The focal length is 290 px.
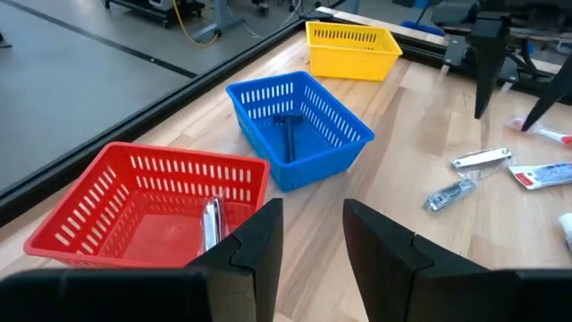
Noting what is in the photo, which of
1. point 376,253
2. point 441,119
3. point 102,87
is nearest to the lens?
point 376,253

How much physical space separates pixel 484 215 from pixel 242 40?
2687 mm

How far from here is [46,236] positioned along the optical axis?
0.662ft

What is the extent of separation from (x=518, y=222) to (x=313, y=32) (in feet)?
1.412

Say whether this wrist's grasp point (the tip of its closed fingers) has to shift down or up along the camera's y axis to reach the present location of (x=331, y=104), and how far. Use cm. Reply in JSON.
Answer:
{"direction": "up", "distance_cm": 9.1}

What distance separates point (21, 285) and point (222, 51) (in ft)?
8.746

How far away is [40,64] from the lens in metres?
2.073

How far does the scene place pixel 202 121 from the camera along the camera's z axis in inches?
15.40

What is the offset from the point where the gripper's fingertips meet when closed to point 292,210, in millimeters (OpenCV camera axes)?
(-6, 29, 188)

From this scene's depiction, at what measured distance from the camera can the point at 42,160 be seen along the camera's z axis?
1.429 metres

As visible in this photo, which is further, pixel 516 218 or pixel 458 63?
pixel 458 63

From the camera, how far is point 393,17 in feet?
9.591

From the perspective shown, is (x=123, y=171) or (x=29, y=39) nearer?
(x=123, y=171)

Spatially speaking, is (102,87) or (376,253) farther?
(102,87)

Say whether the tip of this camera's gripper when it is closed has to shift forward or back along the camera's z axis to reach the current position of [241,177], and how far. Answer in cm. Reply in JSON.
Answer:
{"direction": "forward", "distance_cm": 16.7}

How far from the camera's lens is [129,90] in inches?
75.79

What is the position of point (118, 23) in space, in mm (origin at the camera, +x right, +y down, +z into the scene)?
(-1597, -1316, 2690)

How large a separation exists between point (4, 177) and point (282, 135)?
1.634 meters

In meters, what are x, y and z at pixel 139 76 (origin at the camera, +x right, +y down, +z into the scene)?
(-1.068, -0.628, 2.066)

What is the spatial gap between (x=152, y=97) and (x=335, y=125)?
1.854 metres

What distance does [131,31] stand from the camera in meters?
2.592

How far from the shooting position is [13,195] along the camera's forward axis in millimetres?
264

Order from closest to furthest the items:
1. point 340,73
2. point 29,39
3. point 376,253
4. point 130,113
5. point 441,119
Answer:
point 376,253, point 441,119, point 340,73, point 130,113, point 29,39

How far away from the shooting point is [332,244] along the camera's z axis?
27.3 centimetres

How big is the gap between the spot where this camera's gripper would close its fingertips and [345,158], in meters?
0.208

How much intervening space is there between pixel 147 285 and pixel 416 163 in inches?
14.66

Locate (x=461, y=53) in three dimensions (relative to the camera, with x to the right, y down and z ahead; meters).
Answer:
(0.335, -0.214, 0.554)
